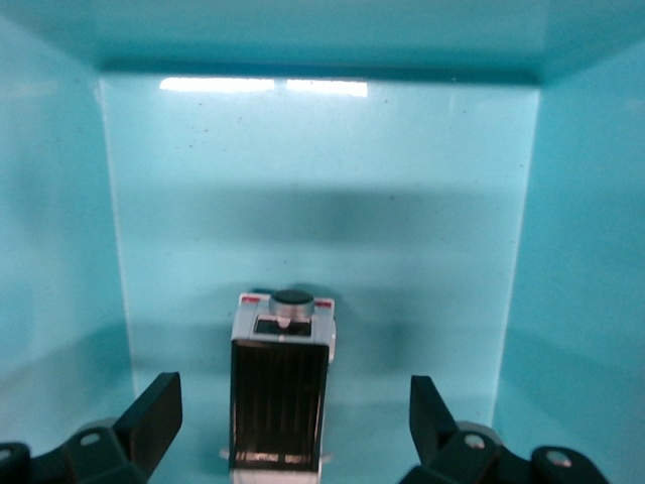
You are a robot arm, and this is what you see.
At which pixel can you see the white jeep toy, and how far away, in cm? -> (280,387), 17.2 cm
